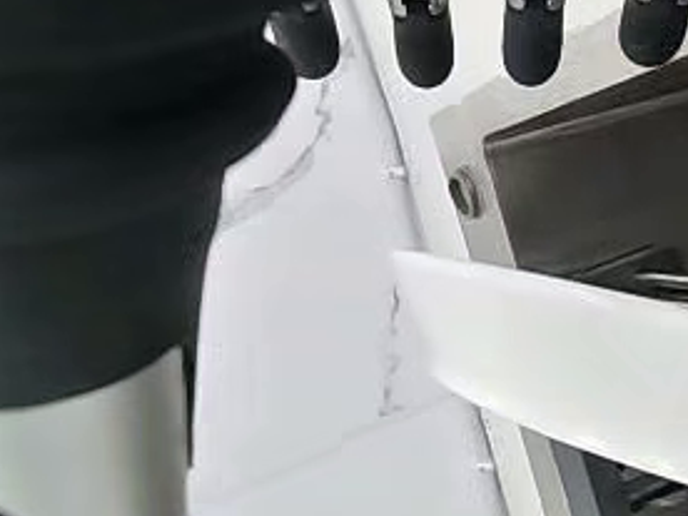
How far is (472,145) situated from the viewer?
38.3cm

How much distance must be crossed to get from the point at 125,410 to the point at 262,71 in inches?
1.25

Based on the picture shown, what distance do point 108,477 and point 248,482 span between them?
44.5cm

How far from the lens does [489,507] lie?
0.537 m

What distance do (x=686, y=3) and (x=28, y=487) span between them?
0.143m

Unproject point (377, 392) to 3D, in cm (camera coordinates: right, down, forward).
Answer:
(2.2, 8.6, 51.4)

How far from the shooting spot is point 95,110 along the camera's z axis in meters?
0.058

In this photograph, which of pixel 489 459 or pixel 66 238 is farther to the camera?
pixel 489 459

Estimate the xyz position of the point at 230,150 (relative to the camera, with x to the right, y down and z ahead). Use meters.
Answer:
(-0.009, -0.009, 0.066)

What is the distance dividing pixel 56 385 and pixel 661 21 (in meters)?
0.137

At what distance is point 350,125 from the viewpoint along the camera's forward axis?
0.496 meters

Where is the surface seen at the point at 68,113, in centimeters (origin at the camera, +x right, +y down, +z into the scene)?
(-1.9, -1.0, 5.7)

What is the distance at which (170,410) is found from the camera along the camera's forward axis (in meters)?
0.078

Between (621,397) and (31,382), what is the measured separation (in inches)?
4.17

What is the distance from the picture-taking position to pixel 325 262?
500mm

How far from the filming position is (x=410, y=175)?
505 mm

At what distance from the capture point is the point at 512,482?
0.536 m

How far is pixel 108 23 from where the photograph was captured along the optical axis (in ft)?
0.179

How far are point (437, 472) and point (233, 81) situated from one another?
1.618ft
